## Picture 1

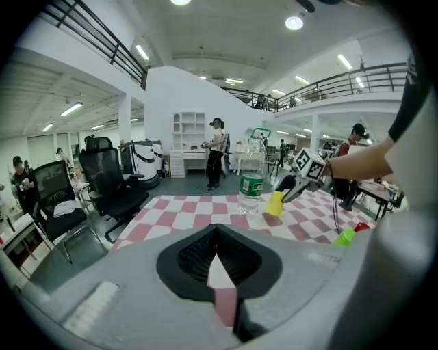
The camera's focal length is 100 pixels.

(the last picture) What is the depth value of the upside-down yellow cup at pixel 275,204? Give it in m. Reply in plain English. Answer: It's 0.36 m away.
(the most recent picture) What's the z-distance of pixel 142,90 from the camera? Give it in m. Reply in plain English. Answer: Pixel 142,90 sits about 2.28 m away.
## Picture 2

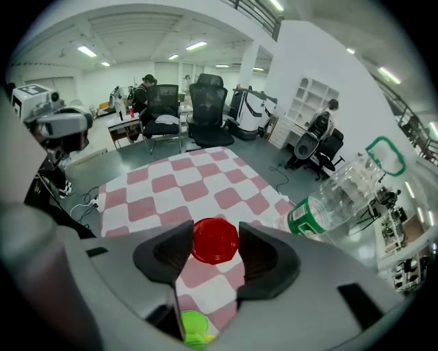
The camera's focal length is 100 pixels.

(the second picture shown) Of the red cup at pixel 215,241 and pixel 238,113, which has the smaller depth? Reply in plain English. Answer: Closer: the red cup at pixel 215,241
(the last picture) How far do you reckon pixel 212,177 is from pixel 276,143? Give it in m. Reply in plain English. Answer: It comes to 2.70 m.
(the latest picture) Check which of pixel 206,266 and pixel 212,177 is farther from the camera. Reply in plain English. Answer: Pixel 212,177 is deeper.
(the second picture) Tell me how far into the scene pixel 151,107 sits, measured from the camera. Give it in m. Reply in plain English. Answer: It's 1.30 m away.
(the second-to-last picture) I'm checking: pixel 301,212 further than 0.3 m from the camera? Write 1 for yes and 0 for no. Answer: 1
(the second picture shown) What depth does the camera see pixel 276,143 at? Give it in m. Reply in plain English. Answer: Depth: 2.44 m.
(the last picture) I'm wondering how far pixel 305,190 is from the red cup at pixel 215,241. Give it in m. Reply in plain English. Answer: Close to 2.20 m.
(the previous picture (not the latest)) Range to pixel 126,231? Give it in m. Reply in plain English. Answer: Pixel 126,231 sits about 0.26 m away.
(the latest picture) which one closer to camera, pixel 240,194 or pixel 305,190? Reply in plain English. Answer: The closer one is pixel 240,194.
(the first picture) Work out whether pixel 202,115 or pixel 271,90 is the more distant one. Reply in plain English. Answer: I think pixel 271,90.
